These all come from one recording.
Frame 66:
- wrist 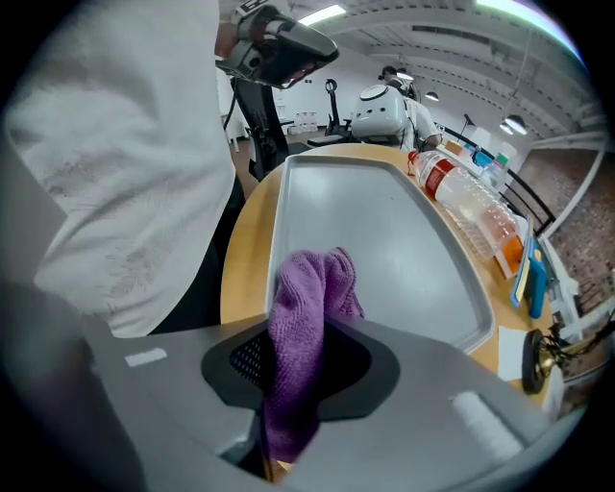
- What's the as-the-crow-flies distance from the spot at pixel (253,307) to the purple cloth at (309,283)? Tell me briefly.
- About 7 cm, straight-line.
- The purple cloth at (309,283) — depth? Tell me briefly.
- About 10 cm from the camera.
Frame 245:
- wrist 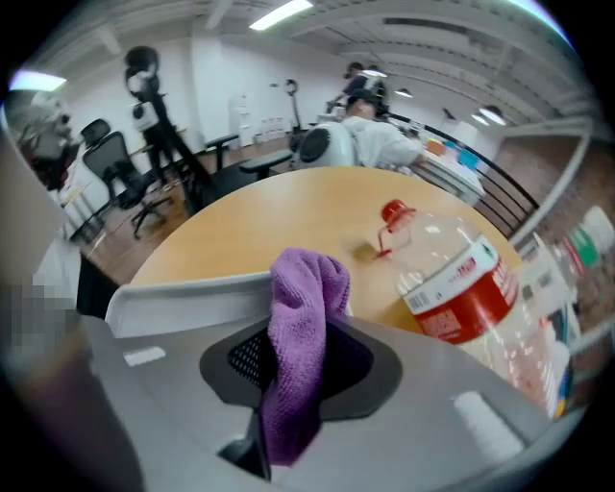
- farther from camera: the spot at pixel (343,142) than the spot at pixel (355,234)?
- yes
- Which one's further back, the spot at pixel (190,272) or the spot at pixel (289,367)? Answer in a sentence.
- The spot at pixel (190,272) is farther.
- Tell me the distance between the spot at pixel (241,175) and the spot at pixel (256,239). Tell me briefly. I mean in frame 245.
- 66 cm or so.
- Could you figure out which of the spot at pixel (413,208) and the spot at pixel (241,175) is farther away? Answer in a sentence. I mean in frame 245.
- The farther one is the spot at pixel (241,175).
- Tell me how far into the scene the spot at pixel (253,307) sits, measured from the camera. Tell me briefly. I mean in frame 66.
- About 13 cm.
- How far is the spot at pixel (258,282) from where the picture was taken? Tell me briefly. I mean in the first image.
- Around 15 cm.
